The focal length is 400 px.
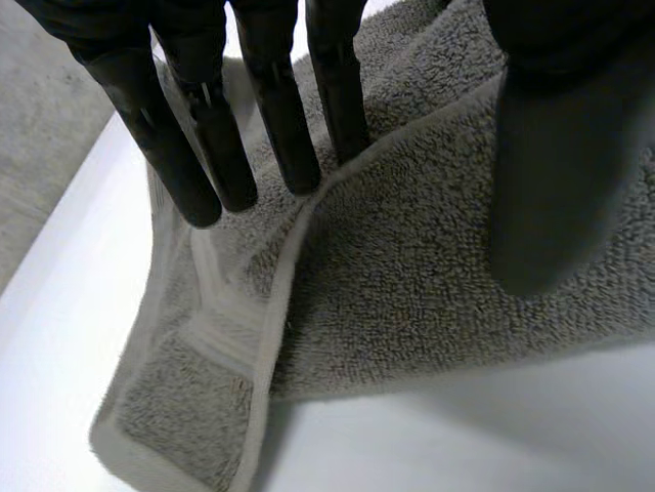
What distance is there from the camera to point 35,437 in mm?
396

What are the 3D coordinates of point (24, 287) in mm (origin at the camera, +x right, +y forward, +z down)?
(-416, 544, 52)

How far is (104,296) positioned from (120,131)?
1.000 ft

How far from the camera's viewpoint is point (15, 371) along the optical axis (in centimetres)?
46.2

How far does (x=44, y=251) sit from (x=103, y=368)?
271 millimetres

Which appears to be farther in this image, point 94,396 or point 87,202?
point 87,202

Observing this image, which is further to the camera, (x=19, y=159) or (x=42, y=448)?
(x=19, y=159)

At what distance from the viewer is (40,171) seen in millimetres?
606

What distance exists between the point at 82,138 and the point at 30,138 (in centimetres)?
7.1

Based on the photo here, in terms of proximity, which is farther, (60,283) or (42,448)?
(60,283)

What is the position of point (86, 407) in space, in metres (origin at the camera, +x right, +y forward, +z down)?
(-0.235, 0.387, 0.153)

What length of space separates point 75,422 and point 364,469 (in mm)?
330

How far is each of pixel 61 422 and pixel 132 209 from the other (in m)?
0.247

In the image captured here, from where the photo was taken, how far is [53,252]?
0.554 meters

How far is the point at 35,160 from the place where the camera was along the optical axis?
1.968ft

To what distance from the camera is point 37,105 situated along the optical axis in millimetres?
600

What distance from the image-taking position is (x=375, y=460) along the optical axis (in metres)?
0.191

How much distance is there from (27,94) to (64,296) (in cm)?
32.7

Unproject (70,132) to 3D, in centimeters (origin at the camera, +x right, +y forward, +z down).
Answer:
(-41.1, 63.3, -18.6)

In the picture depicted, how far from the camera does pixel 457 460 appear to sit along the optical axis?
17.2 cm

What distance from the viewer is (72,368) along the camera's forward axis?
42.3cm
